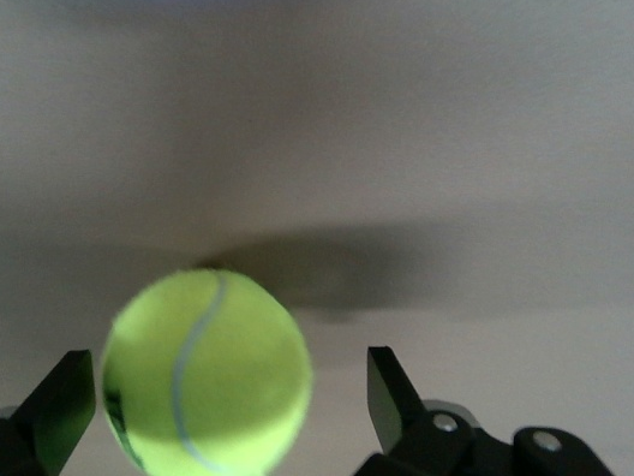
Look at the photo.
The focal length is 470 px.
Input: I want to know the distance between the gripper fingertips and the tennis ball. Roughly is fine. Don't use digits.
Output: four centimetres
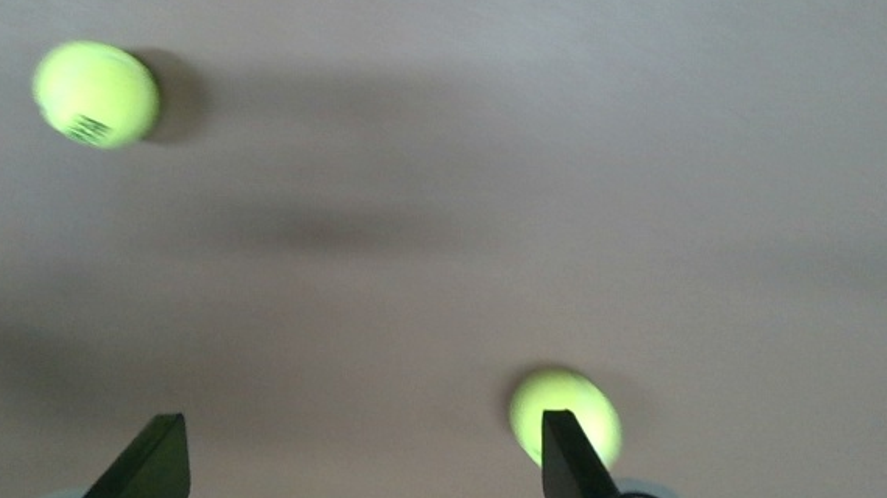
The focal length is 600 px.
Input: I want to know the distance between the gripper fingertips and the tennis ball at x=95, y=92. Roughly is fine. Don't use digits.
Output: thirty-one centimetres
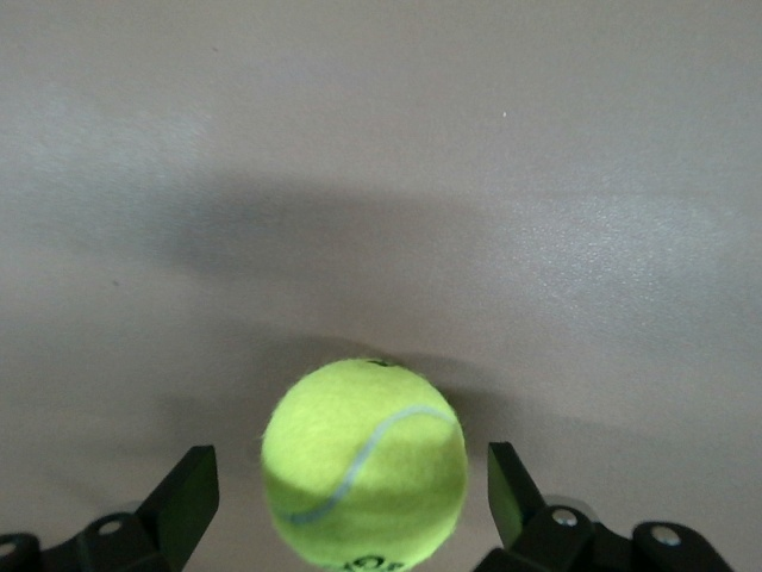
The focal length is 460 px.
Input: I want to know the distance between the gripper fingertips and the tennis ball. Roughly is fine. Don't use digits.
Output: four centimetres
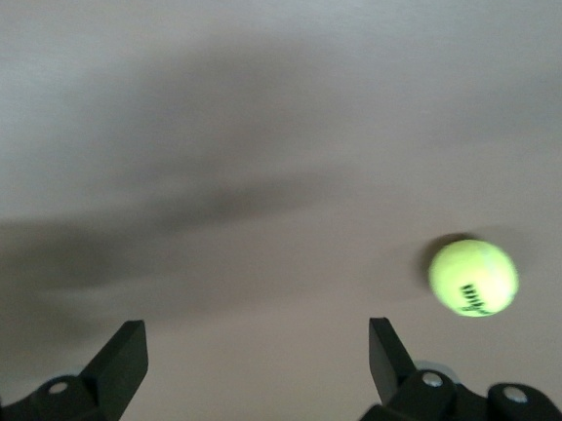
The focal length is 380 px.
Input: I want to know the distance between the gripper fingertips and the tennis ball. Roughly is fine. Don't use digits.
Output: twenty-three centimetres
